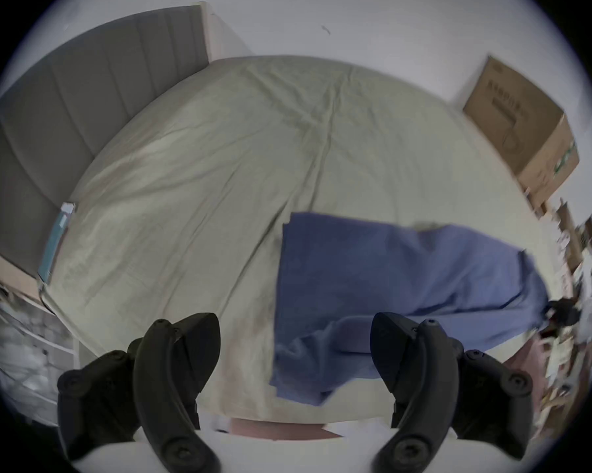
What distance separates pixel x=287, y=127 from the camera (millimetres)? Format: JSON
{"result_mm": 275}

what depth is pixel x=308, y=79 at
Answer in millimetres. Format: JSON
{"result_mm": 406}

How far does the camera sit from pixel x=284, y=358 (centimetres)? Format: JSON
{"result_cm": 13.6}

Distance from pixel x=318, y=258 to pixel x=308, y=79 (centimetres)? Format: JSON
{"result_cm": 51.9}

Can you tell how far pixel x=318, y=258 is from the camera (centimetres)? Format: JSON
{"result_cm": 17.4}

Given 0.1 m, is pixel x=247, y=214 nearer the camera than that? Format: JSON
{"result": false}

